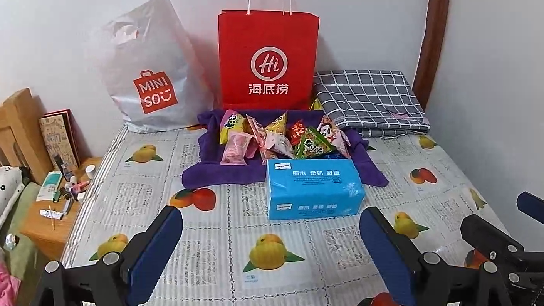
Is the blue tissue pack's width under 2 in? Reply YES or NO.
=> NO
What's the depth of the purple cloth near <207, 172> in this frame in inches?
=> 15.8
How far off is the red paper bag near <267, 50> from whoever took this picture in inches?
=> 19.4
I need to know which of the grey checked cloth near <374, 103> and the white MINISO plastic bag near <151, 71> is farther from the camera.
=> grey checked cloth
